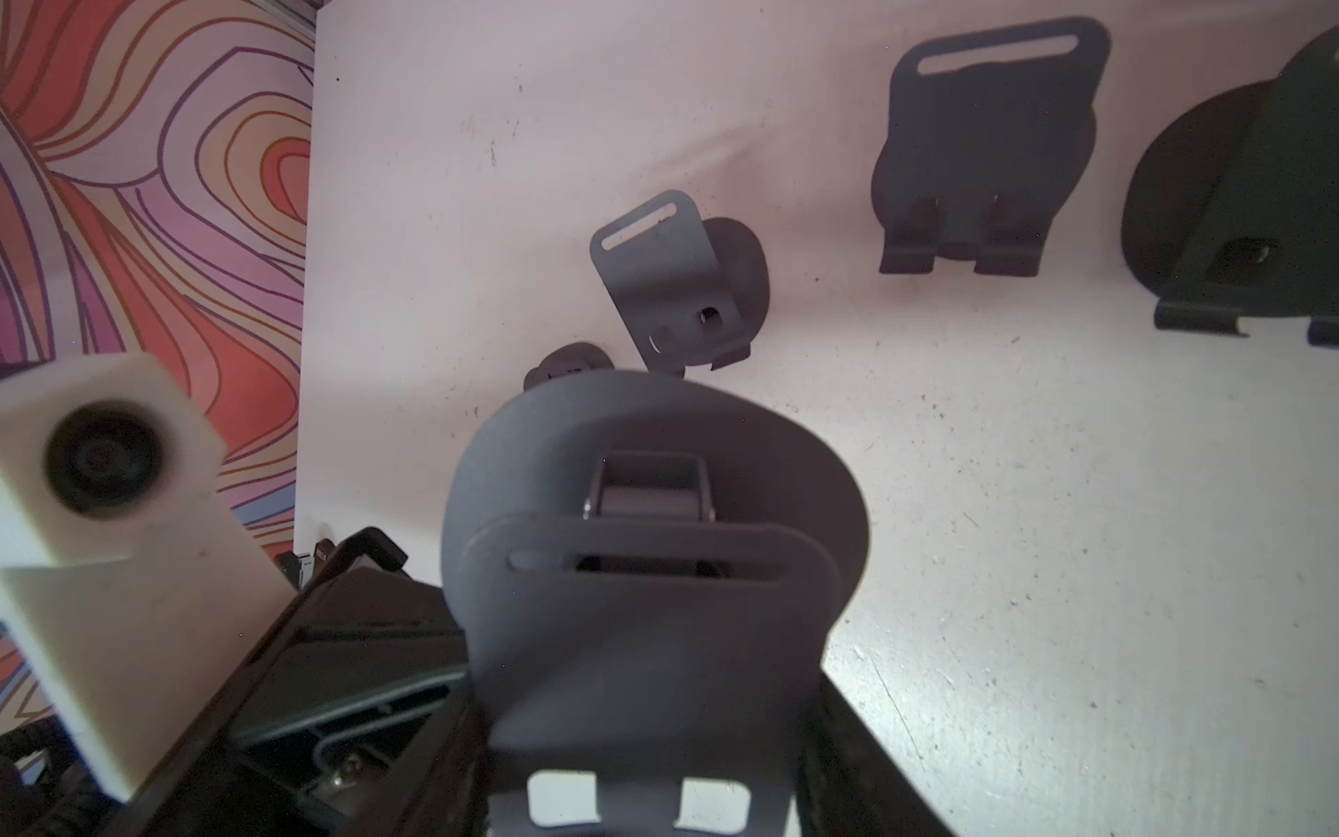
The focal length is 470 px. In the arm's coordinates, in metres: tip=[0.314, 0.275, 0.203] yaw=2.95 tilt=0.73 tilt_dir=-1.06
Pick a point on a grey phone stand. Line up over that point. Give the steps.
Grey phone stand: at (653, 615)
Going straight down, the gripper lands at: (649, 685)
Gap right in the picture: about 0.011 m
Gap up in the picture: about 0.020 m
Picture right, in the arm's axes = (cos(yaw), sin(yaw)) = (cos(2.95), sin(2.95)) = (-0.982, 0.190)
Picture up, in the arm's axes = (-sin(yaw), cos(yaw)) = (-0.190, -0.982)
Move = gap right * picture right + gap up * picture up = 0.011 * (-0.982, 0.190) + 0.020 * (-0.190, -0.982) = (-0.015, -0.018) m
Goal = tip + move = (0.314, 0.275) + (-0.015, -0.018) = (0.299, 0.257) m
Length of the move = sqrt((-0.015)^2 + (-0.018)^2) = 0.023 m
Lined up already (within 0.02 m)? 0.023 >= 0.02, so no
